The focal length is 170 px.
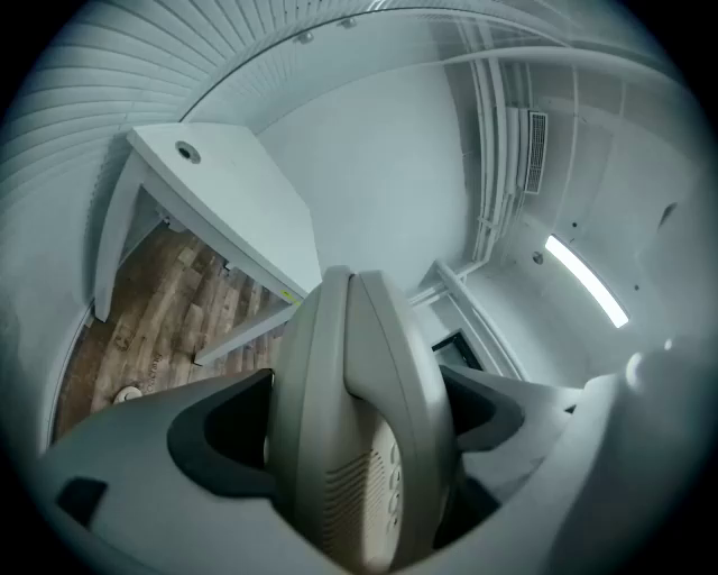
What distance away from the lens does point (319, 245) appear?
1902mm

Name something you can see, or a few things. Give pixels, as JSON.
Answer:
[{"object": "handset", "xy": [406, 376]}]

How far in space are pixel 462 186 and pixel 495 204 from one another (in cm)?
47.3

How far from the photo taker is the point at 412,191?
1704 mm

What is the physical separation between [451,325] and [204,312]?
3.19m

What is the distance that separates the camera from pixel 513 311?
2136mm

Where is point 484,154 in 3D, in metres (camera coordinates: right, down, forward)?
(1.361, -1.438, 1.290)

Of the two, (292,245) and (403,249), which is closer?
(292,245)

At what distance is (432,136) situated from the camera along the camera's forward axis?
50.16 inches

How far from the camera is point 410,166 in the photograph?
1483 mm

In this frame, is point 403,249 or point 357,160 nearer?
point 357,160

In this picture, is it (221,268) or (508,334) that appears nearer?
(221,268)

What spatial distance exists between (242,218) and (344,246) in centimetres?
176.0

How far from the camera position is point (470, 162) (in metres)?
1.55

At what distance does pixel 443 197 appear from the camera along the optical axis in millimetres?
1852

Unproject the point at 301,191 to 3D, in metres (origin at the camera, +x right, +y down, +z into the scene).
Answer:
(-0.523, -0.884, 1.396)

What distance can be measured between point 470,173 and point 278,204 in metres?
2.35

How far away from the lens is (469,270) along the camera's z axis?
2524 mm
